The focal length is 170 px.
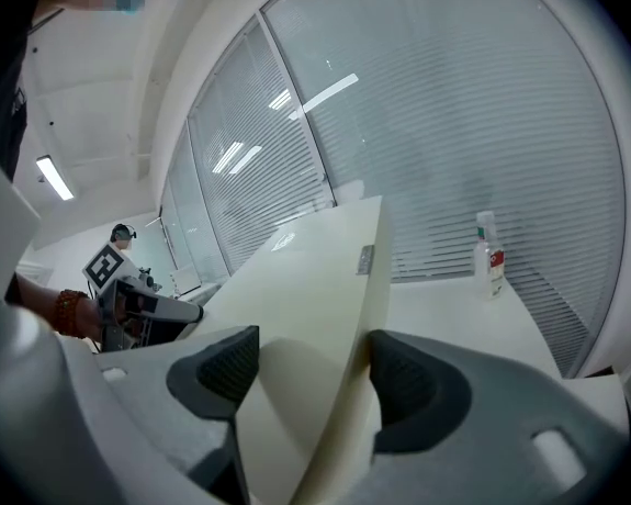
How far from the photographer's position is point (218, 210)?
3.550 ft

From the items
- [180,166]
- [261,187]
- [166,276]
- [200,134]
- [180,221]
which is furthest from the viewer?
[166,276]

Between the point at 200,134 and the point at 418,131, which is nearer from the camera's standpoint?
the point at 418,131

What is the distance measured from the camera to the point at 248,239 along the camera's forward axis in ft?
3.225

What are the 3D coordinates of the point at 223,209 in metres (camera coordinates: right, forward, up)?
(-0.649, 1.047, 0.305)

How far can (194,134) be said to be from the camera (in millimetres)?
1029

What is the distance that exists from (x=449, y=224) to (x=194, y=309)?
62.0 centimetres

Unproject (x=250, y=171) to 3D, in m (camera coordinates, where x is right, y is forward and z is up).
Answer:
(-0.345, 0.794, 0.433)

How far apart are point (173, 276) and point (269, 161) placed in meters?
1.604

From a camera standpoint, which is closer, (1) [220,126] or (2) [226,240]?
(1) [220,126]

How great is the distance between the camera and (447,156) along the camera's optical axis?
14.19 inches

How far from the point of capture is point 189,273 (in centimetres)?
153.4

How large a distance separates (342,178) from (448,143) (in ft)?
1.161

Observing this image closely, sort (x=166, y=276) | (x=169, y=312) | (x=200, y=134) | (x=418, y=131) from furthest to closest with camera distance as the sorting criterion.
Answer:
(x=166, y=276), (x=200, y=134), (x=418, y=131), (x=169, y=312)

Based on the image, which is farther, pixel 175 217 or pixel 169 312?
pixel 175 217

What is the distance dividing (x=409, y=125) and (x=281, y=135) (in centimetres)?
51.4

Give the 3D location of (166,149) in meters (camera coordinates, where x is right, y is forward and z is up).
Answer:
(-1.947, 1.471, 1.343)

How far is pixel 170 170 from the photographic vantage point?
1567 millimetres

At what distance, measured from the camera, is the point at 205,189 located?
1120mm

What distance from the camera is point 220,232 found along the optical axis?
1166 millimetres

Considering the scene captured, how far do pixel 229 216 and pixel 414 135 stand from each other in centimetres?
108.7

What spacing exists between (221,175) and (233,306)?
1135 millimetres

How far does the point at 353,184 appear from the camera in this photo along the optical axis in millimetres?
545
